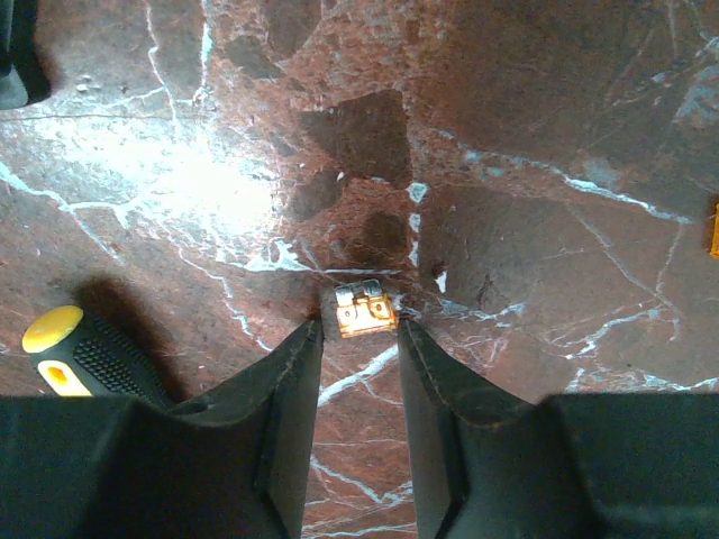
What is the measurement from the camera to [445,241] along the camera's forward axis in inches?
5.13

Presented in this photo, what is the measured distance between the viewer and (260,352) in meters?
0.16

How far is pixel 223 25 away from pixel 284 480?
0.315 ft

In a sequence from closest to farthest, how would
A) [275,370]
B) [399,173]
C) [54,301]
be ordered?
[275,370] < [399,173] < [54,301]

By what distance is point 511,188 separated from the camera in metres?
0.12

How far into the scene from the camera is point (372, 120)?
0.11 m

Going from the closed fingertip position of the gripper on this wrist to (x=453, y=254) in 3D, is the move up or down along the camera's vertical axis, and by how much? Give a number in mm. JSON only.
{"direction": "up", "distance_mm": 24}

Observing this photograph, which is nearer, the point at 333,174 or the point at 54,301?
the point at 333,174

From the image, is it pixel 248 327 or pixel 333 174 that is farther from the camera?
pixel 248 327

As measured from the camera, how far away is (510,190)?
0.12 m

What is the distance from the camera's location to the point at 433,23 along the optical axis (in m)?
0.10

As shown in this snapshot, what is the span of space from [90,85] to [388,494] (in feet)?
0.65

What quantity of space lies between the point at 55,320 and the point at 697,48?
18.2 centimetres

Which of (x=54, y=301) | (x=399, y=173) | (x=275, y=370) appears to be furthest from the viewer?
(x=54, y=301)

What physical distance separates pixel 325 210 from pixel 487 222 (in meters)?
0.05

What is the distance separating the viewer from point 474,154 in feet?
0.38

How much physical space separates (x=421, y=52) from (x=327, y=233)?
54 millimetres

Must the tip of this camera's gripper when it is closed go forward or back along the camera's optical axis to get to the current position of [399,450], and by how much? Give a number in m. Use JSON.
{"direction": "forward", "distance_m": 0.040}

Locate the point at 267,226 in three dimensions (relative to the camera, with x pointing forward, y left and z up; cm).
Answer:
(12.8, 2.7, 1.4)

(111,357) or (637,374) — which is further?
(637,374)

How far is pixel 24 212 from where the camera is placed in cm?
12.5

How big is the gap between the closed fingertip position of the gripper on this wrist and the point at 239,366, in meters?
0.04

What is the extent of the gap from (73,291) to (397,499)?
0.17 meters

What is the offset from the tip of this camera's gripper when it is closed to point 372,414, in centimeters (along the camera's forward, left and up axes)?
(2.6, -1.0, -3.8)

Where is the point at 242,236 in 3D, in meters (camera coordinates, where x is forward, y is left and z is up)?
(0.129, 0.035, 0.011)

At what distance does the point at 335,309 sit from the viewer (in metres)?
0.14

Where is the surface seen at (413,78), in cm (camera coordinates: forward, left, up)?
(10.5, -1.2, 4.7)
